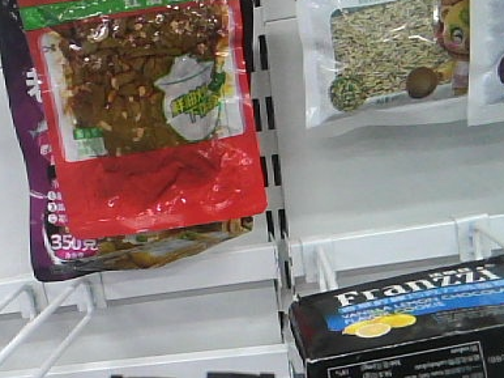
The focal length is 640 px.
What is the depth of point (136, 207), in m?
0.463
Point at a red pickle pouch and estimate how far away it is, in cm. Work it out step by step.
Pixel: (136, 51)
Edge pixels: (45, 105), (246, 80)
Size in the image = sqrt((246 - 45)^2 + (105 - 80)^2) = 203 px
Physical size: about 14.0 cm
Distance from the camera = focal length * physical size / size in the image = 640 * 14.0 / 203 = 44.1 cm
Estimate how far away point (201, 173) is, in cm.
45.3
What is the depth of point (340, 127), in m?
0.484
